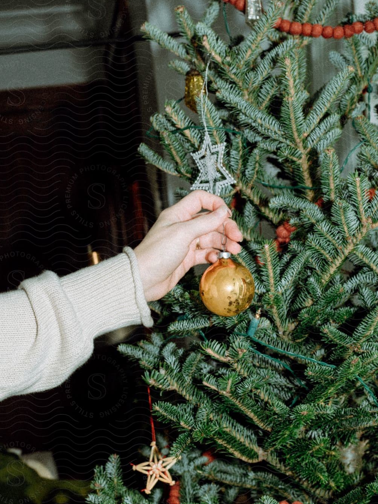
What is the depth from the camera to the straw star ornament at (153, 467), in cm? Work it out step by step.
Edges: (178, 456), (147, 494)
Real size across the line of sight ≈ 7.6 cm
Size in pixels = √((178 - 147)² + (494 - 456)²) = 49 px
Focal length ≈ 510 px
Distance from the camera = focal length × real size / size in pixels = 510 × 7.6 / 49 = 79.1 cm
